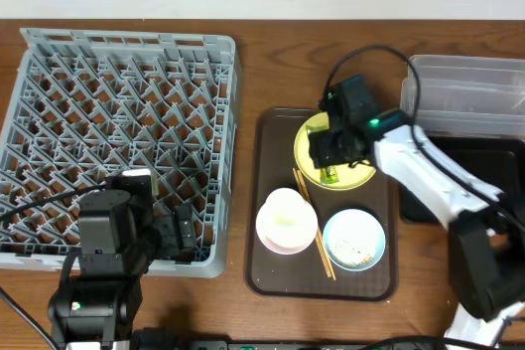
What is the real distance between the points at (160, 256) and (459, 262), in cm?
40.1
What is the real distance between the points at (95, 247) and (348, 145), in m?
0.413
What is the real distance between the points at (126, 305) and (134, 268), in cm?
7.5
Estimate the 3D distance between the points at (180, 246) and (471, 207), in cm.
39.1
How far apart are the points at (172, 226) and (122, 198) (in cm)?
11.2
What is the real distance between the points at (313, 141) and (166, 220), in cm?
31.0
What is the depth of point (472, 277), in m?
0.469
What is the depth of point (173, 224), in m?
0.631
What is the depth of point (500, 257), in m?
0.495
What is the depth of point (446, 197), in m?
0.506
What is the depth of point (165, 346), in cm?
68.4
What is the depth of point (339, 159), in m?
0.803
